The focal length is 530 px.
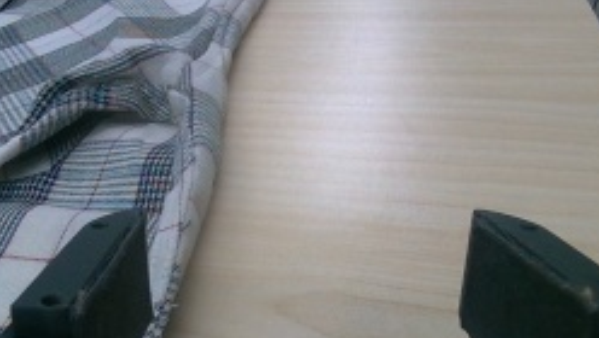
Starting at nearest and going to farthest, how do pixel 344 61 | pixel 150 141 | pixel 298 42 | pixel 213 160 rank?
pixel 213 160 < pixel 150 141 < pixel 344 61 < pixel 298 42

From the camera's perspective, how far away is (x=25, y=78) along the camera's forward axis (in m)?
0.271

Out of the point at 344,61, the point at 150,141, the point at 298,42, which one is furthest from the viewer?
the point at 298,42

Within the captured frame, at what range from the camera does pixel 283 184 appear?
0.652 feet

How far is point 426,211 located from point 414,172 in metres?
0.022

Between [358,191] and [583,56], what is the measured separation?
0.483 feet

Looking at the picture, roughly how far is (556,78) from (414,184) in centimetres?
10.3

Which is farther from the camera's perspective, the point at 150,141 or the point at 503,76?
the point at 503,76

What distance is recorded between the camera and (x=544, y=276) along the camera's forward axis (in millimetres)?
76

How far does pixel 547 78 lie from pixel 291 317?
0.569 ft

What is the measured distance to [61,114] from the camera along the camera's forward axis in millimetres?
211

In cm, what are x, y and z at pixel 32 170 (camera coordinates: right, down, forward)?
(-10.9, 0.0, 20.7)

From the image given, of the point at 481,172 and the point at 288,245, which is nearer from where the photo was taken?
the point at 288,245

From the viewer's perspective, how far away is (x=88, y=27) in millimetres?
316

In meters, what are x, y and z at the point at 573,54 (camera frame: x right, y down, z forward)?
(0.131, -0.054, 0.267)

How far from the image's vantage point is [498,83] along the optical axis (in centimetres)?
24.9

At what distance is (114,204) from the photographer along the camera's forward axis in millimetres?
191

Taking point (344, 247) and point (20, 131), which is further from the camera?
point (20, 131)

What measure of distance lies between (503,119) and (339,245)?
3.90 inches

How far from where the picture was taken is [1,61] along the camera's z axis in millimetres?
293

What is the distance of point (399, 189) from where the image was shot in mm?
194

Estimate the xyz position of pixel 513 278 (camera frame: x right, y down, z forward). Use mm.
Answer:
(33, 17, 84)

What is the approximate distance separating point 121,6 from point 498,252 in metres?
0.313
